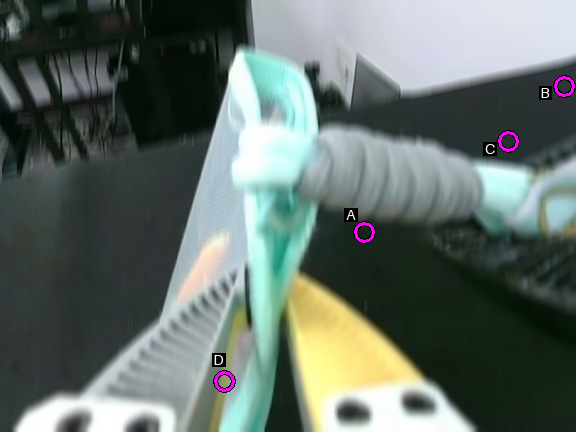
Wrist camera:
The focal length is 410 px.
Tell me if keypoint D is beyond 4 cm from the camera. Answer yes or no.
yes
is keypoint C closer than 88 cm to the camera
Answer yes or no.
yes
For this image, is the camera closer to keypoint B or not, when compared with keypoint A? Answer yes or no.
no
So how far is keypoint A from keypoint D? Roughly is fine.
~28 cm
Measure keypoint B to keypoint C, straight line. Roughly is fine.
My estimate is 16 cm.
